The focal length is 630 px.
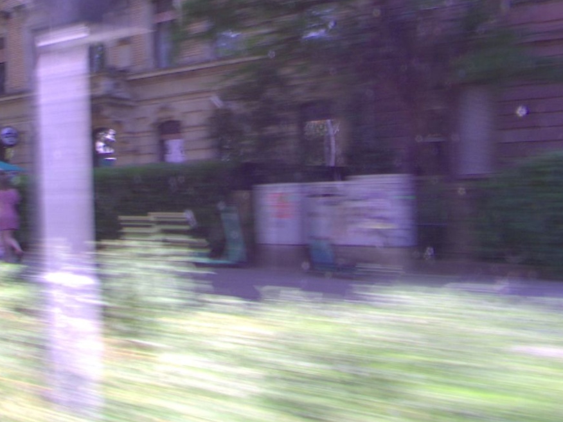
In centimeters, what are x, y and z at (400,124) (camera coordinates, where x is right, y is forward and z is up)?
(300, 1593, 209)

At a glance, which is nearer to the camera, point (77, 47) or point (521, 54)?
point (77, 47)

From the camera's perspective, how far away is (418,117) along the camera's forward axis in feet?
35.3

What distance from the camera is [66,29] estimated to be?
2.95m

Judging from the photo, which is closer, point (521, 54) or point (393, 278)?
point (521, 54)

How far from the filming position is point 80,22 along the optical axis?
2988 millimetres

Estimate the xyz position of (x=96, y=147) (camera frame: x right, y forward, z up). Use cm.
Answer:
(-657, 2235, 217)

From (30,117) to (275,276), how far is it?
17.1 meters

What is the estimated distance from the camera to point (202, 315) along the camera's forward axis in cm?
744

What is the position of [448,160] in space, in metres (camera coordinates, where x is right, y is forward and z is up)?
(4.07, 15.35, 1.18)

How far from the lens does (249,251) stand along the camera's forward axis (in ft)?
37.2

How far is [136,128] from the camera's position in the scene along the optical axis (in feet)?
68.6

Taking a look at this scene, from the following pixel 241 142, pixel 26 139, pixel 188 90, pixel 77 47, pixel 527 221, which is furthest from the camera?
pixel 26 139

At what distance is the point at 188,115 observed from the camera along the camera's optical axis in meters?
19.8

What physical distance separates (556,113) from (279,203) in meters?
7.42

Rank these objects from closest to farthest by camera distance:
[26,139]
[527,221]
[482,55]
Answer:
1. [482,55]
2. [527,221]
3. [26,139]

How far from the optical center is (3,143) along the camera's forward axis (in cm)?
2540

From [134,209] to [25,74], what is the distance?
45.7 feet

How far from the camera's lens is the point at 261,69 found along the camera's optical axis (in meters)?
12.2

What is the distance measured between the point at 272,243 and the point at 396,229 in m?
2.24

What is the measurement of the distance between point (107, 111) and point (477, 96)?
11.4 metres

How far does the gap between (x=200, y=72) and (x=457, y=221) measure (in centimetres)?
1196

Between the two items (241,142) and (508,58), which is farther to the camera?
(241,142)
